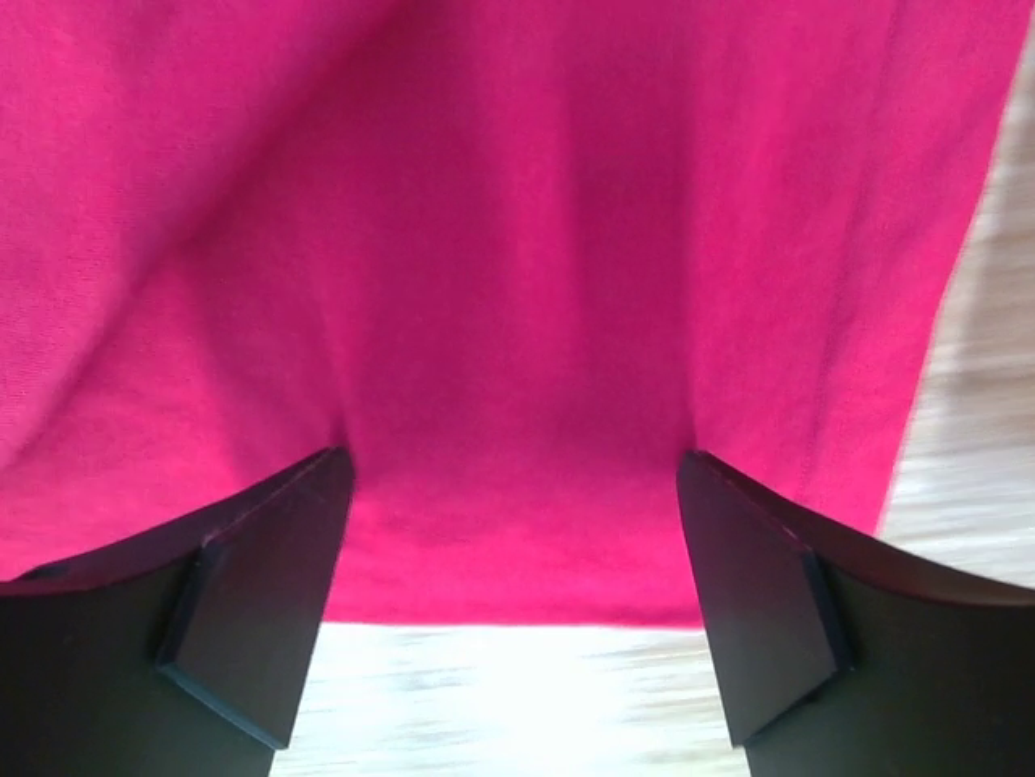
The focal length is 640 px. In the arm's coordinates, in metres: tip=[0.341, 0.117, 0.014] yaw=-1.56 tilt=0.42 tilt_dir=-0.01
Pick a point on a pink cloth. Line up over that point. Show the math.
Pink cloth: pixel (529, 250)
Where the gripper would land: (508, 457)
Gap right in the image ≈ 0.005 m
Gap up in the image ≈ 0.050 m
Image right, in the arm's axes = (cos(yaw), sin(yaw)) = (cos(-1.56), sin(-1.56)) = (0.011, -1.000)
Image up, in the arm's axes = (-sin(yaw), cos(yaw)) = (1.000, 0.011)
Move = gap right × image right + gap up × image up = 0.005 × (0.011, -1.000) + 0.050 × (1.000, 0.011) = (0.050, -0.004) m
New position = tip + move = (0.341, 0.117) + (0.050, -0.004) = (0.391, 0.113) m
Distance to move = √(0.050² + (-0.004)²) = 0.050 m
Lined up before the move (within 0.02 m)? 0.050 ≥ 0.02, so no
